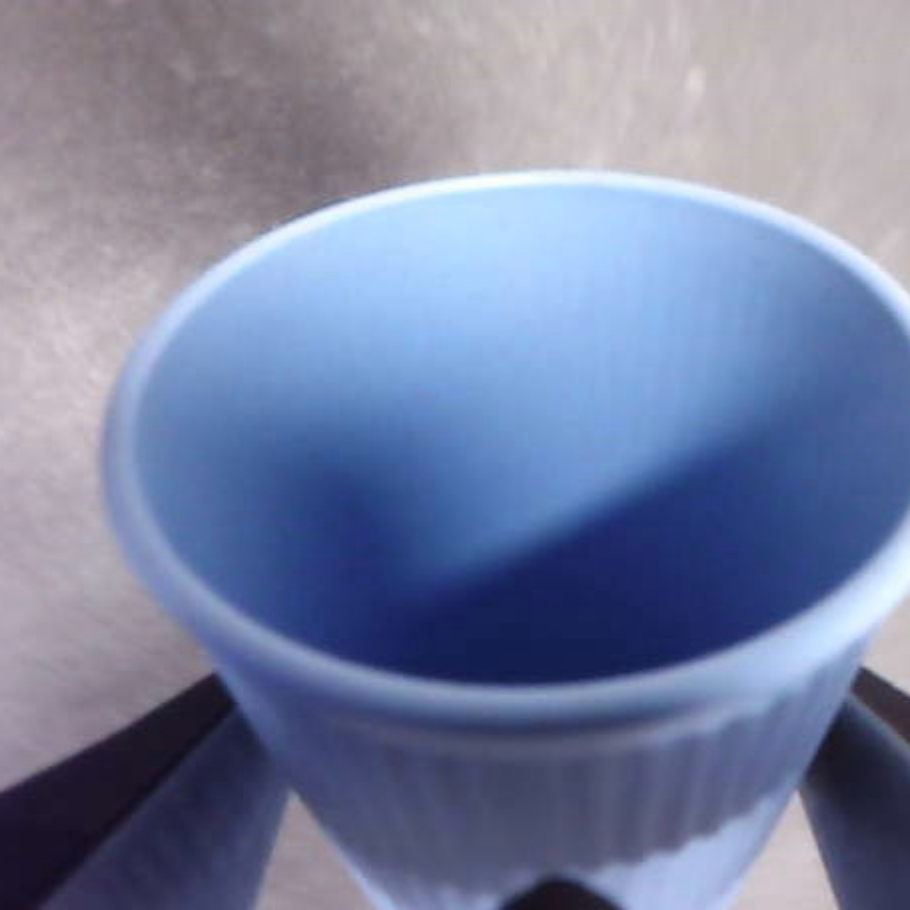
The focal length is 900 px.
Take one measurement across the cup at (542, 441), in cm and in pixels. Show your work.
Real size ≈ 7.7 cm
Edge pixels: (318, 818), (694, 187)
Apparent size = √((694 − 318)² + (818 − 187)²) = 735 px
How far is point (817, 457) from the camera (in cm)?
10.0
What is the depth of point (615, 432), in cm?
12.4
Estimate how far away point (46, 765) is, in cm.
18.8
